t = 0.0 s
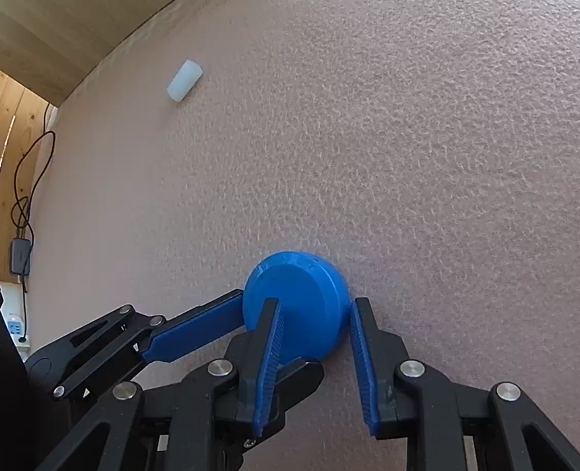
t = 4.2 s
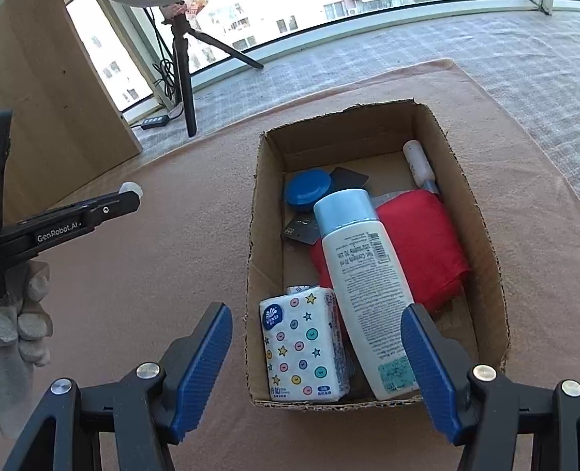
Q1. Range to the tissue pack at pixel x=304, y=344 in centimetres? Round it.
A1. ~19 cm

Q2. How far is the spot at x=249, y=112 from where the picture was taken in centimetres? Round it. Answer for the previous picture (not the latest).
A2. ~17 cm

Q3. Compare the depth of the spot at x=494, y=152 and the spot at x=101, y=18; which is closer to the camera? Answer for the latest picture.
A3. the spot at x=494, y=152

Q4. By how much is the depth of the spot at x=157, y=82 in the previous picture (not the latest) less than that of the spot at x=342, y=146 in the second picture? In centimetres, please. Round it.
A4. 8 cm

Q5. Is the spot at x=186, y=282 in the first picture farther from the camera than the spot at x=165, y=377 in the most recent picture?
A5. yes

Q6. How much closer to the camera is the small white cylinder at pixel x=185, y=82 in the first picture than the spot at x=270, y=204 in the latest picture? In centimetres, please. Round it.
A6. 9 cm

